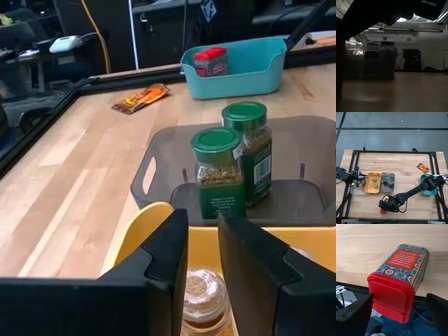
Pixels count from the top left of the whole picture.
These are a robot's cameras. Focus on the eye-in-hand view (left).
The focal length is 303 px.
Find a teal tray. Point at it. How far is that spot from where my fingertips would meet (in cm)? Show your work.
Where the fingertips would meet: at (194, 224), depth ≈ 11.0 cm
Teal tray: at (247, 64), depth ≈ 69.0 cm
Ahead = object depth − fingertip depth = 69.0 − 11.0 = 58.0 cm
Right of the fingertips ≈ 17.7 cm
Down from the fingertips ≈ -26.3 cm
Total distance = √(ahead² + right² + down²) = √(58.0² + 17.7² + (-26.3)²) = 66.1 cm
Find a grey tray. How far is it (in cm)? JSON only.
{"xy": [331, 160], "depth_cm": 31.6}
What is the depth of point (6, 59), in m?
2.166
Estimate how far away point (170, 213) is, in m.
0.258
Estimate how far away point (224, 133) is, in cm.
27.0
